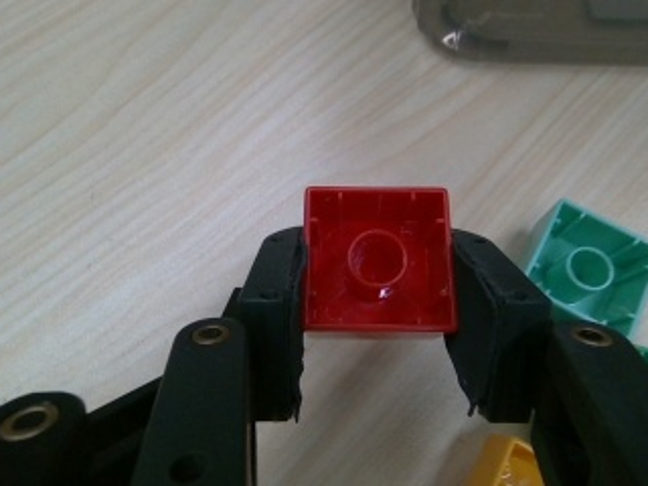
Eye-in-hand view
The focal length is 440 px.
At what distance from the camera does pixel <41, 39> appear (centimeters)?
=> That's 19.3 centimeters.
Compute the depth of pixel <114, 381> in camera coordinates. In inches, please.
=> Somewhere near 5.5 inches.
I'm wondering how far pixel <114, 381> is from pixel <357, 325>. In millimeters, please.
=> Looks like 90 millimeters.
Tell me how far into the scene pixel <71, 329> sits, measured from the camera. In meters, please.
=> 0.146 meters or so.
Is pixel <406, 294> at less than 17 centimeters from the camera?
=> yes
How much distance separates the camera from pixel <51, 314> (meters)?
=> It's roughly 0.148 meters from the lens.
